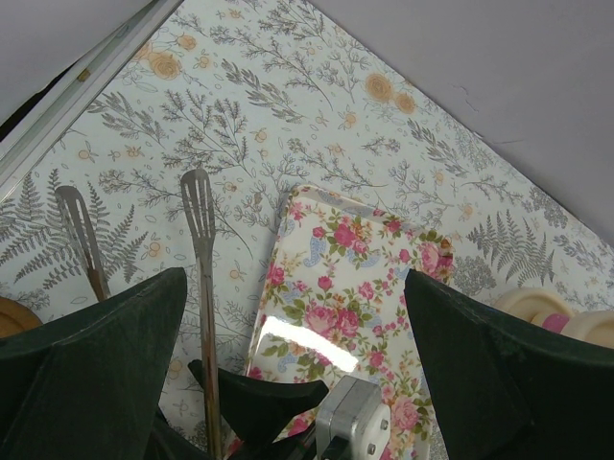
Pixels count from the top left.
The spot at pixel <384, 52> is at a depth of 477 mm.
The spot at pixel <70, 54> appears at a camera distance of 386 mm.
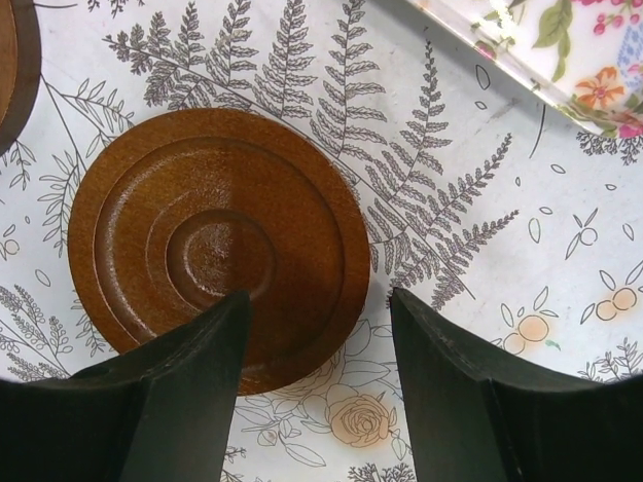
The spot at pixel <35, 264> is at a depth of 161 mm.
The spot at pixel <504, 267> appears at a camera distance of 156 mm.
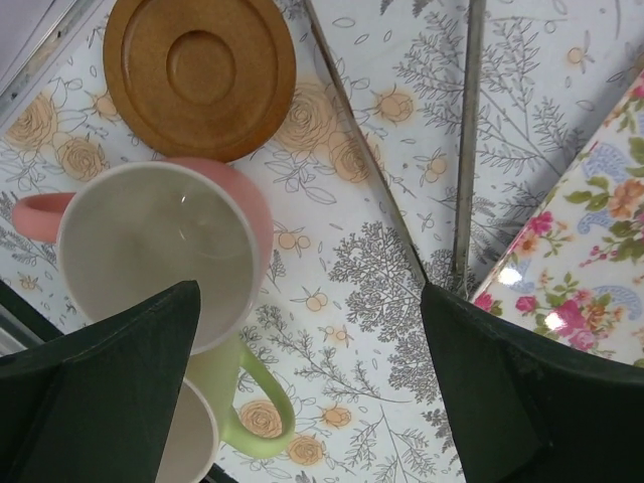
The spot at pixel <294, 16> is at a depth of 224 mm.
The spot at pixel <335, 128> appears at a camera distance of 239 mm.
